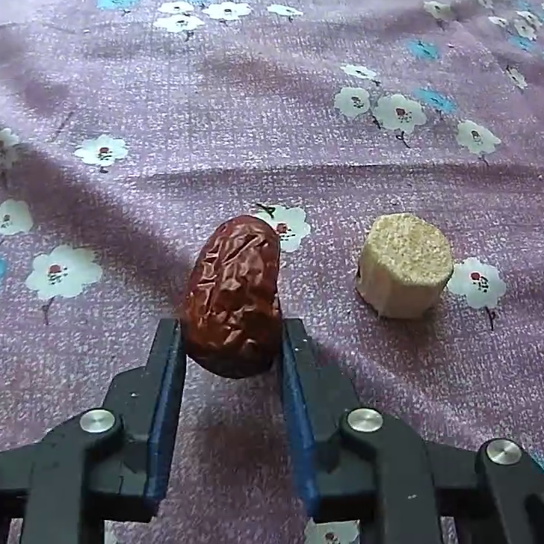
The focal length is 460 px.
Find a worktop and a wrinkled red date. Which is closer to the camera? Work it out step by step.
Worktop: at (158, 68), depth ≈ 22.4 cm
Wrinkled red date: at (235, 297), depth ≈ 10.9 cm
Depths: 10.9 < 22.4
Closer to the camera: wrinkled red date
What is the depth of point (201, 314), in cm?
11.0
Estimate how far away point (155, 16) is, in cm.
25.3
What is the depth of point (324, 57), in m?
0.238
